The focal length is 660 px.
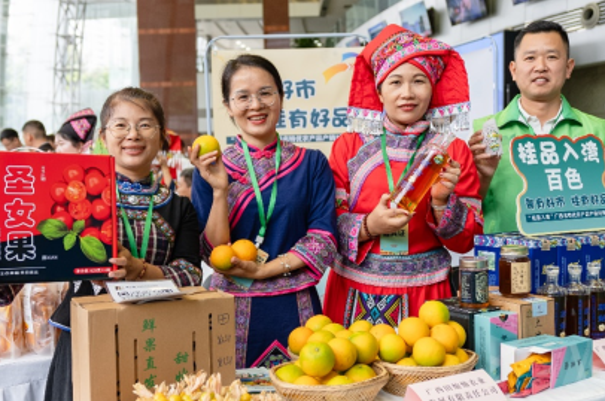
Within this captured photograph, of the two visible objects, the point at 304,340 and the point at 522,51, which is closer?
the point at 304,340

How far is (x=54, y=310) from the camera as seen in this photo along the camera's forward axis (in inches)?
78.2

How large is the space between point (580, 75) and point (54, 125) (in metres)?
13.5

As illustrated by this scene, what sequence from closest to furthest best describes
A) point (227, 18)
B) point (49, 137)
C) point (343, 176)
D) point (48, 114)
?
point (343, 176), point (49, 137), point (227, 18), point (48, 114)

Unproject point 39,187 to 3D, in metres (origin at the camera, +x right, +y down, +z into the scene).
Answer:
(-0.56, -0.03, 1.40)

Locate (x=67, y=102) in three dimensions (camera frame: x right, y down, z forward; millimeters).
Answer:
(-6583, -2755, 18581)

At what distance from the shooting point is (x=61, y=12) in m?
18.3

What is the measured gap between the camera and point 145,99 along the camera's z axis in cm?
182

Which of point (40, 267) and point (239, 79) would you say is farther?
point (239, 79)

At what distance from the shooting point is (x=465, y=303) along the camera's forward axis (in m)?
1.66

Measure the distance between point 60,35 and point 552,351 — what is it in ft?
61.4

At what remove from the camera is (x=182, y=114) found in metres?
9.77

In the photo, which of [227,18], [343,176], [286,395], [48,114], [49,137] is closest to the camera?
[286,395]

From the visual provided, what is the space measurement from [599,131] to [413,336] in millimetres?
1272

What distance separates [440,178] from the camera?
6.04 ft

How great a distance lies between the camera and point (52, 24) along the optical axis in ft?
61.1

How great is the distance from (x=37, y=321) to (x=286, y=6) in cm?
972

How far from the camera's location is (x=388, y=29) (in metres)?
2.03

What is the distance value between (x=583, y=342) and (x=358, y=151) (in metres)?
0.85

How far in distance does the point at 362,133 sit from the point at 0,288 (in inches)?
45.3

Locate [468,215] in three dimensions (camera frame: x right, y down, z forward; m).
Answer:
(0.49, 0.04, 1.95)

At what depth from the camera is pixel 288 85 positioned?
4.00m

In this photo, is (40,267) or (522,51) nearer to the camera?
(40,267)
